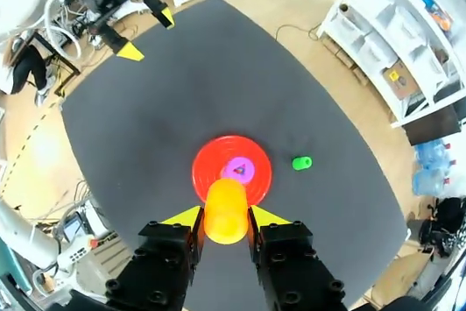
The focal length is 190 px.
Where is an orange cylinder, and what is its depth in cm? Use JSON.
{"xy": [225, 211], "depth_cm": 10.2}
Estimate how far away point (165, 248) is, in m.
0.07
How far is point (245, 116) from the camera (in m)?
0.43
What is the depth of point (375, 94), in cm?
126.4
